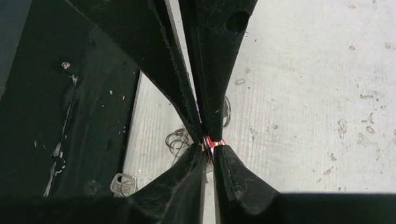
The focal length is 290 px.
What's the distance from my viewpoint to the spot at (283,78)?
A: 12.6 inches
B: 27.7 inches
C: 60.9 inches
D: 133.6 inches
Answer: A
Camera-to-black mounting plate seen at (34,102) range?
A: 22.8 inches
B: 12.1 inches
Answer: B
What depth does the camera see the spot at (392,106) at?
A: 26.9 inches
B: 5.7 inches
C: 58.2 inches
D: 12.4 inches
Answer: D
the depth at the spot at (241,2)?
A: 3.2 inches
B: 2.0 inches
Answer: A
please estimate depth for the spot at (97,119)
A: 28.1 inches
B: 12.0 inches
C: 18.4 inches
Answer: B
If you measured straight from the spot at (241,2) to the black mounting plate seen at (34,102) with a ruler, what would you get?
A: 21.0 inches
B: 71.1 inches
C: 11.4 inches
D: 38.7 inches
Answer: C
